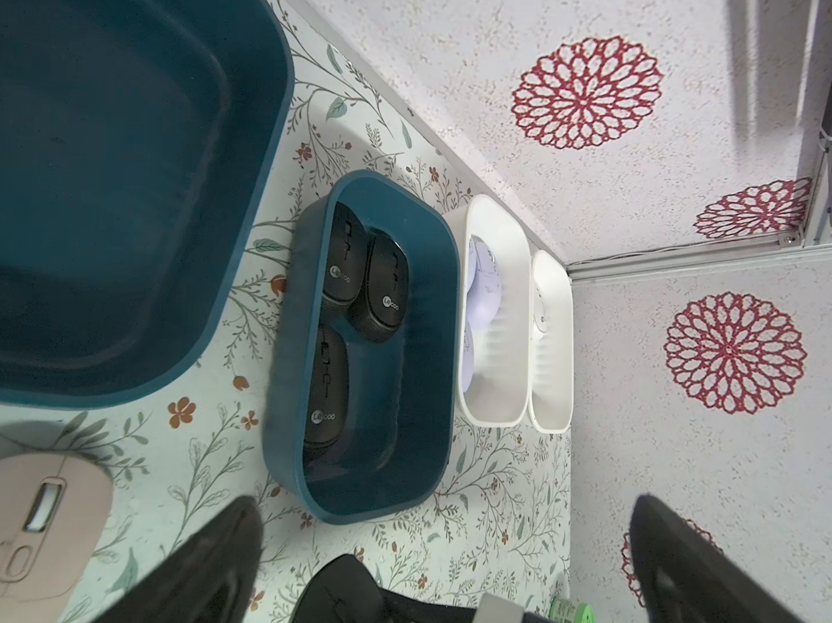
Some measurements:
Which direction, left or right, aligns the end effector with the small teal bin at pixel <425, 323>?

left

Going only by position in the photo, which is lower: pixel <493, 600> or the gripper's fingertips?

pixel <493, 600>

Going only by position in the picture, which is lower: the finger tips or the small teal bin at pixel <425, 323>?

the finger tips

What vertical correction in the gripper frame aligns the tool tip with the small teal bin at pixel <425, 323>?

down by 12.0cm

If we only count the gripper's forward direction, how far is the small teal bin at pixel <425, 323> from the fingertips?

28.8cm

